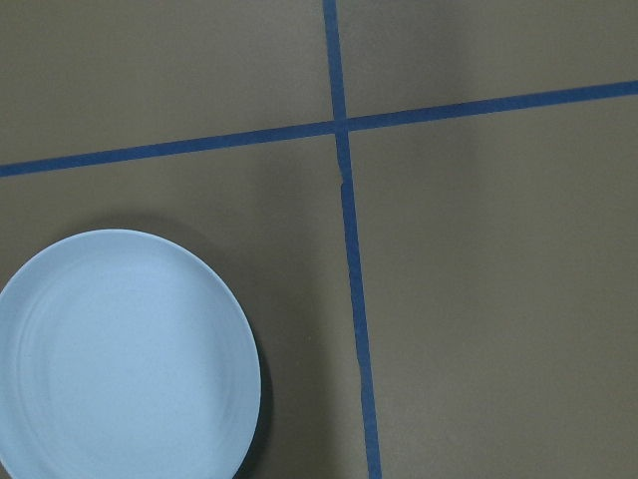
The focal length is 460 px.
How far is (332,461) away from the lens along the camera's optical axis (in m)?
0.357

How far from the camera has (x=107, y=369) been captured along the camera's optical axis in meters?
0.375

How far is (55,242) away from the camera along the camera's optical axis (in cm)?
38.6

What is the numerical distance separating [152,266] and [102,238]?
0.043 meters

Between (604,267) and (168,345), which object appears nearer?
(604,267)

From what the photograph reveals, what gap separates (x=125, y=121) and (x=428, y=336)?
29.8 cm

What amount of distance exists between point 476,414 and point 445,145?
20.4cm

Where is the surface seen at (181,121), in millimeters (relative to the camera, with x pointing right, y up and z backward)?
(-112, 95, -374)

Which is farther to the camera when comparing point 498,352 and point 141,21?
point 141,21

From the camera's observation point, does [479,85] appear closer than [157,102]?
Yes

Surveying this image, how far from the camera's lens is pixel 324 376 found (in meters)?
0.359

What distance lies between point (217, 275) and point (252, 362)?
70 millimetres

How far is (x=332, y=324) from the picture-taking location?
1.177ft

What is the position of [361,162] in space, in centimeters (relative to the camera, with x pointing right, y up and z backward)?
(3.2, 5.9, -35.8)

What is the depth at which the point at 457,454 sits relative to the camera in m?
0.347

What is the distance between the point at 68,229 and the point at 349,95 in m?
0.256

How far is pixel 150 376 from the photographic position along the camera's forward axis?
0.371 meters

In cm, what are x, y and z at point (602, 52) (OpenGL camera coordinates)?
(20.9, 13.7, -34.0)

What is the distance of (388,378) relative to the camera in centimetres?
35.3

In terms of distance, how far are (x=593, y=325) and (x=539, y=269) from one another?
0.182 feet

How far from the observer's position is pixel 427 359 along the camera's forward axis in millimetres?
350
